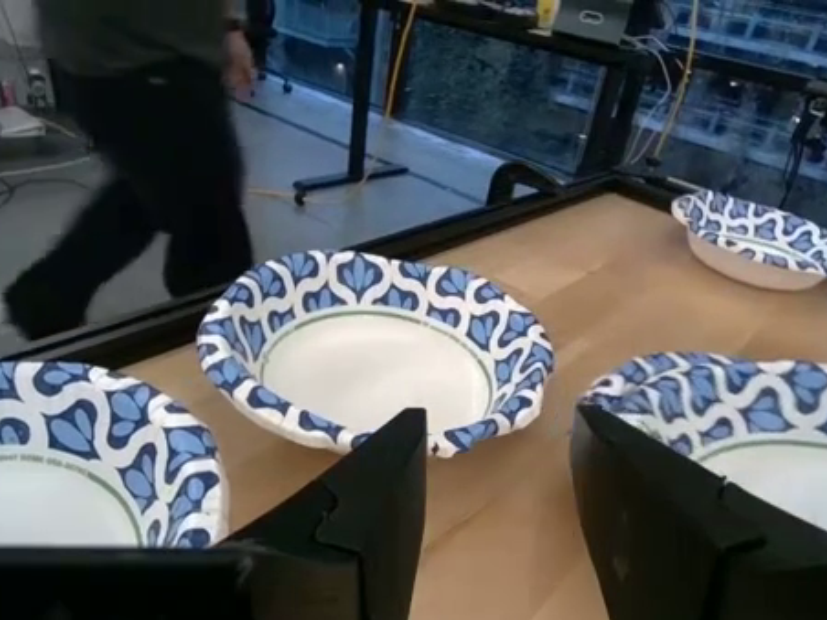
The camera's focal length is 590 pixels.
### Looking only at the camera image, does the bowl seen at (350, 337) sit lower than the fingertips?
No.

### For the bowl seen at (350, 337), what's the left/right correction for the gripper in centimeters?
Should be 7 cm left.

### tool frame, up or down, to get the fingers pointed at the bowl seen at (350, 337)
It's down.

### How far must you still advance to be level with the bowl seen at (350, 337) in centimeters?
About 25 cm, forward only.

